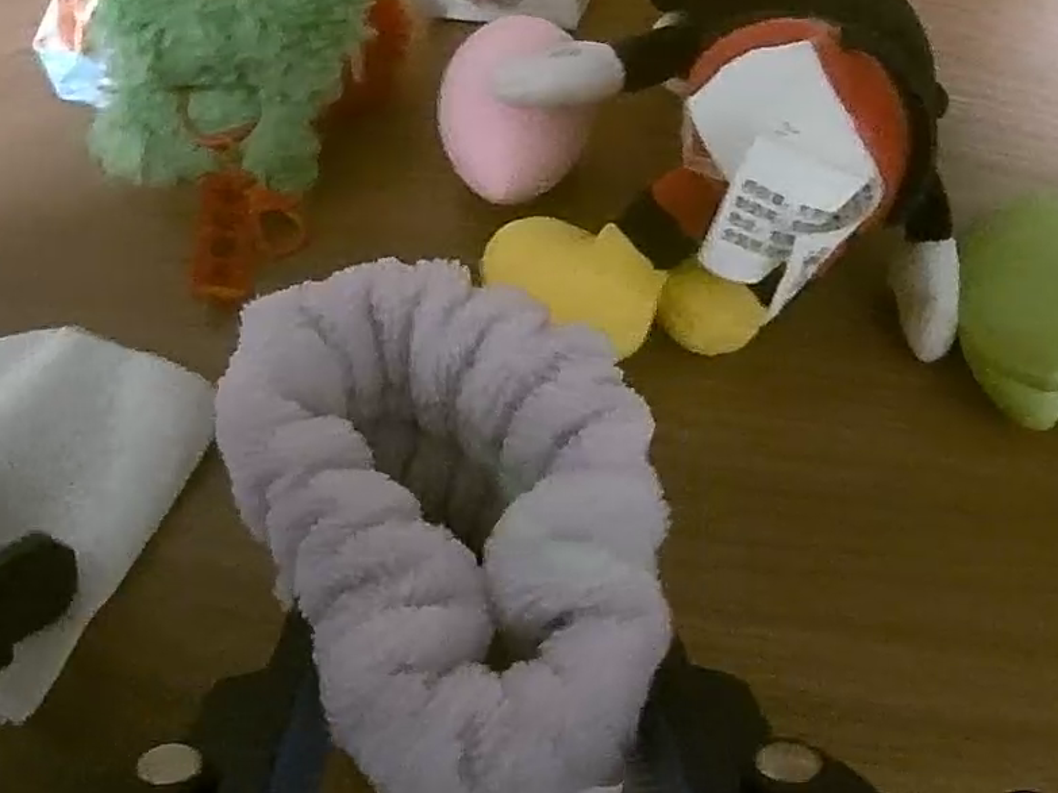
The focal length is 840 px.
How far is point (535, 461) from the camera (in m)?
0.104
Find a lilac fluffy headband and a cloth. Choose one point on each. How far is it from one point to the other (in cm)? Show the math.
Lilac fluffy headband: at (443, 477), depth ≈ 11.9 cm
Cloth: at (74, 434), depth ≈ 15.3 cm
Offset across the image ≈ 7.5 cm
Depth offset = 15.3 - 11.9 = 3.4 cm
Straight-line distance = √(offset across the image² + depth offset²) = √(7.5² + 3.4²) = 8.2 cm
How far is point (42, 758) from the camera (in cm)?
12.5
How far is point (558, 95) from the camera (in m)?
0.154
